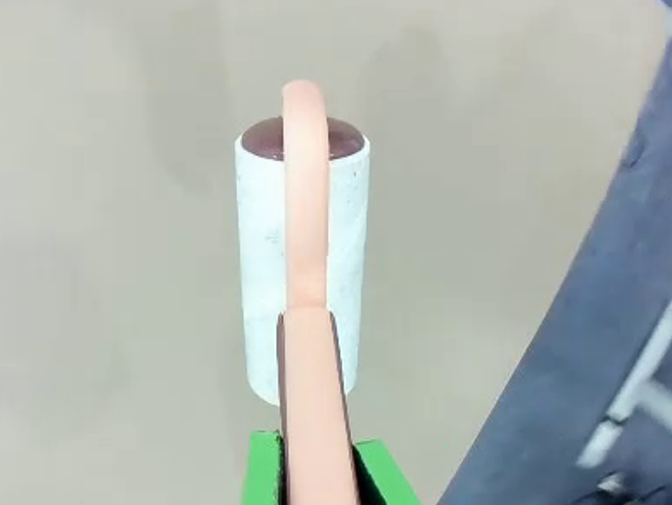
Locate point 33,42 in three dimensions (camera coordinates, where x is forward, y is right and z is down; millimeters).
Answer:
(331, -179, -130)

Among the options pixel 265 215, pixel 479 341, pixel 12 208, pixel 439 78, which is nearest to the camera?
pixel 265 215

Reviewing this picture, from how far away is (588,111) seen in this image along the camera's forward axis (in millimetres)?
404

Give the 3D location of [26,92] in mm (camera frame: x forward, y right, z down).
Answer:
(335, -183, -99)

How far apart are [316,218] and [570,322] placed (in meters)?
1.341

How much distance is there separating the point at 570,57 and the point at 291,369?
33.5cm

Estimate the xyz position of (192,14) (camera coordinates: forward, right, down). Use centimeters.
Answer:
(34.7, -8.4, -14.2)

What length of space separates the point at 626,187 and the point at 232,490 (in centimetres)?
124.9

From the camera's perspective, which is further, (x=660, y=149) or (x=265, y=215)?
(x=660, y=149)

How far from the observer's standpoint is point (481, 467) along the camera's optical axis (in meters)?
1.408

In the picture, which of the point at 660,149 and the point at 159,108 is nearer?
the point at 159,108

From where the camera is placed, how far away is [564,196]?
411 mm

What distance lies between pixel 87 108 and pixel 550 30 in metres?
0.299

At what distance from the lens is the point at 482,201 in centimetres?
40.0

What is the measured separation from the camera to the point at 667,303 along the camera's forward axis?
4.659 feet

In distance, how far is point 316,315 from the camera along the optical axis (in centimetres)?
17.7

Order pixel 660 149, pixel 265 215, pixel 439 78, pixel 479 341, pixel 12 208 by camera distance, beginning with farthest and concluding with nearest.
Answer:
pixel 660 149
pixel 479 341
pixel 439 78
pixel 12 208
pixel 265 215

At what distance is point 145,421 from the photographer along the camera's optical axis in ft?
1.248

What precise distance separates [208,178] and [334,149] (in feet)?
0.618

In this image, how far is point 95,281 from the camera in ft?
1.184

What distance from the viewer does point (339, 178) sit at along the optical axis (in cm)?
18.5

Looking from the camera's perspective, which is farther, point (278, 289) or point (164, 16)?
point (164, 16)

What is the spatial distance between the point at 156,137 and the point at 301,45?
101mm
